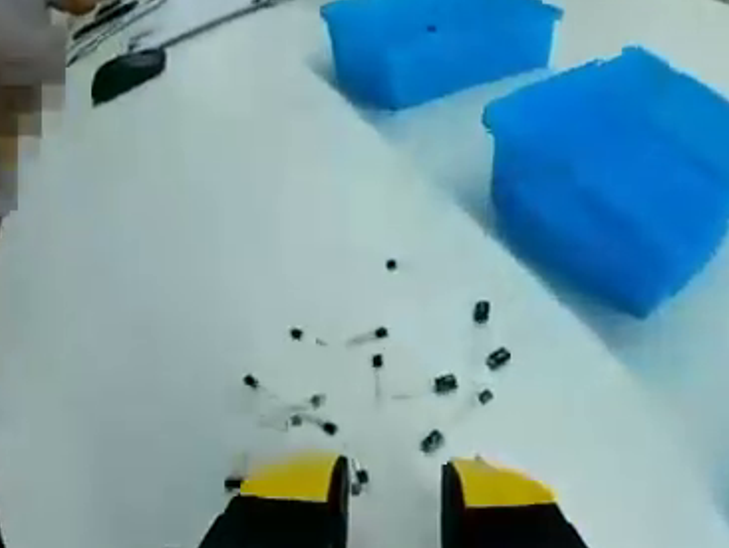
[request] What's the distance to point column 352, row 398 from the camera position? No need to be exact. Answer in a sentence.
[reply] Point column 352, row 398 sits about 17 centimetres away.
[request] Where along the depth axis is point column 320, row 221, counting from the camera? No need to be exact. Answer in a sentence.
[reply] The camera is 22 centimetres from point column 320, row 221.
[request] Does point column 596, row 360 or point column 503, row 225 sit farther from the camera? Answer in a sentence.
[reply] Point column 503, row 225 is more distant.
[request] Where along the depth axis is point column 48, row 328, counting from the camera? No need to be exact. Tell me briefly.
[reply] Close to 21 centimetres.
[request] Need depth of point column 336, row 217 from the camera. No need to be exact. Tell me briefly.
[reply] Somewhere near 22 centimetres.
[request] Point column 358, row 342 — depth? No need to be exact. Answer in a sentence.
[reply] I'd say 18 centimetres.
